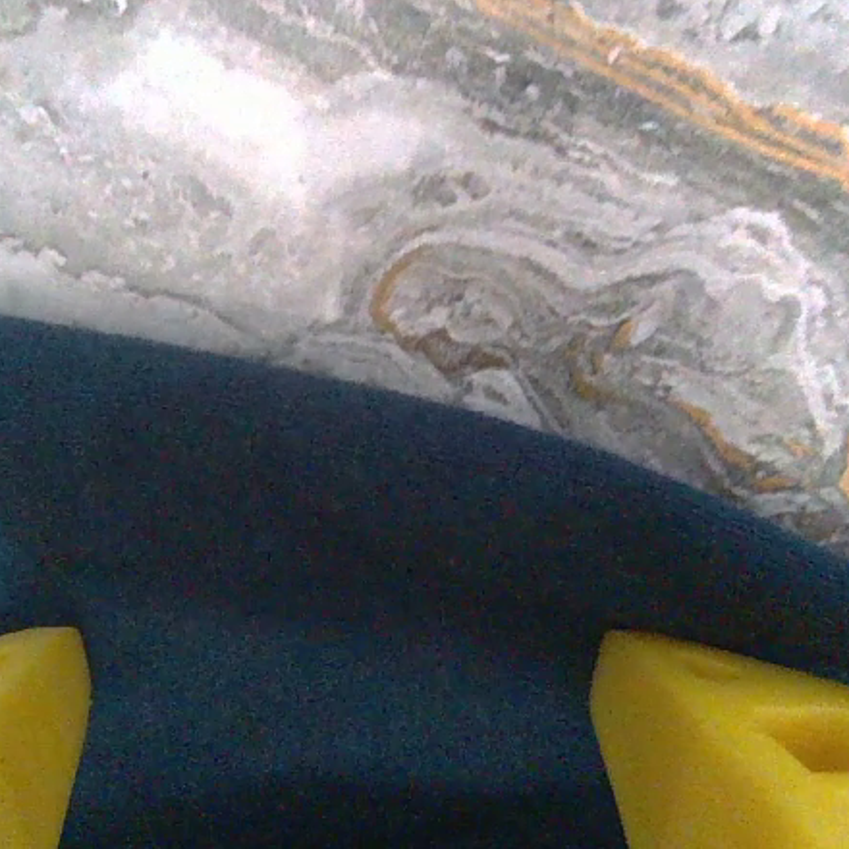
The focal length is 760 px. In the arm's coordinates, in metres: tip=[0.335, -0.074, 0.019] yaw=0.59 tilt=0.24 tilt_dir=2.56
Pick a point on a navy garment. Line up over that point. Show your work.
Navy garment: at (342, 597)
Going straight down, the gripper lands at: (344, 660)
Offset right in the picture ≈ 0.000 m
Offset up in the picture ≈ 0.009 m
Picture right, in the arm's axes = (cos(yaw), sin(yaw)) = (cos(0.59), sin(0.59)) = (0.831, 0.556)
Picture up, in the arm's axes = (-sin(yaw), cos(yaw)) = (-0.556, 0.831)
Move = offset right × picture right + offset up × picture up = 0.000 × (0.831, 0.556) + 0.009 × (-0.556, 0.831) = (-0.005, 0.007) m
Goal = tip + move = (0.335, -0.074) + (-0.005, 0.007) = (0.330, -0.067) m
Distance to move = √((-0.005)² + 0.007²) = 0.009 m
Already lined up (within 0.02 m)? 0.009 < 0.02, so yes
